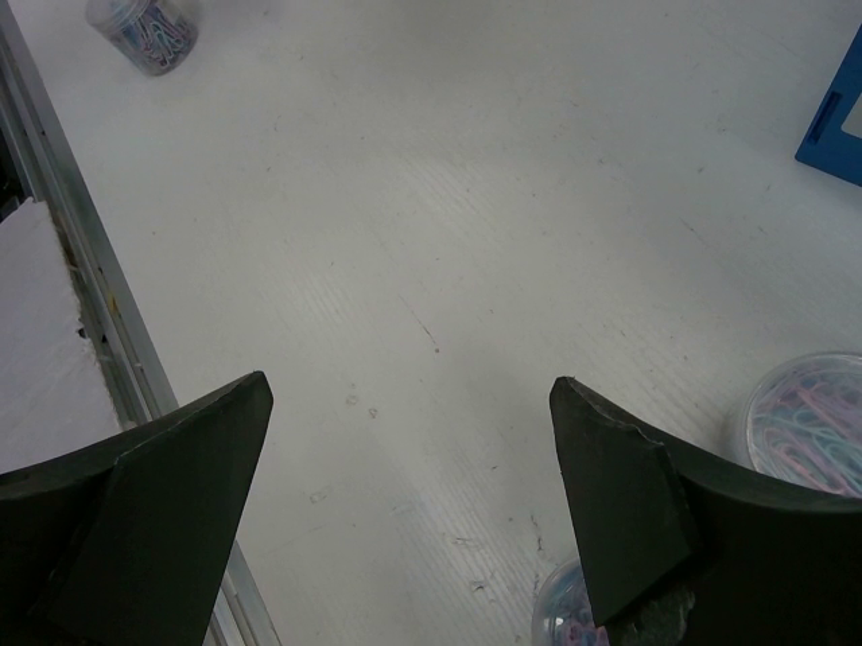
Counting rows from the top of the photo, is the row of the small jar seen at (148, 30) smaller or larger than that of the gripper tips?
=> smaller
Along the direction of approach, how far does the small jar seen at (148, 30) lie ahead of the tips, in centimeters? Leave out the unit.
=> 35.3
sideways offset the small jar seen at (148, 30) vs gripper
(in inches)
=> 8.5 left
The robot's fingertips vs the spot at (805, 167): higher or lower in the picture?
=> lower
